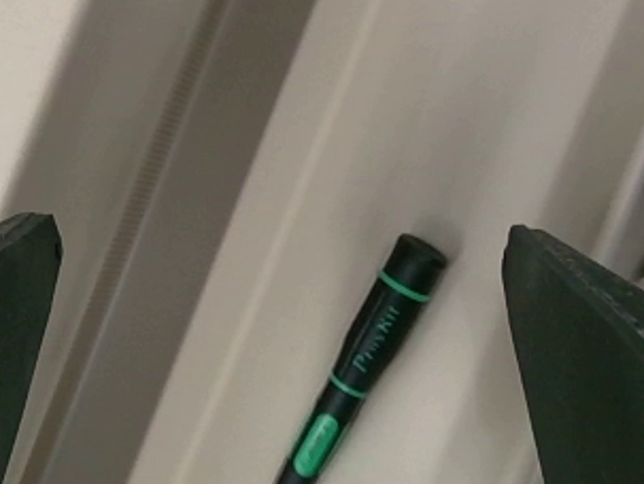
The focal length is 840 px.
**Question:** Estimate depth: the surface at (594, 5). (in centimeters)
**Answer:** 23.6

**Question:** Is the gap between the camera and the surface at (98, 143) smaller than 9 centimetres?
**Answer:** No.

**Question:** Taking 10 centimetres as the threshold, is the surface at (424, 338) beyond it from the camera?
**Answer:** Yes.

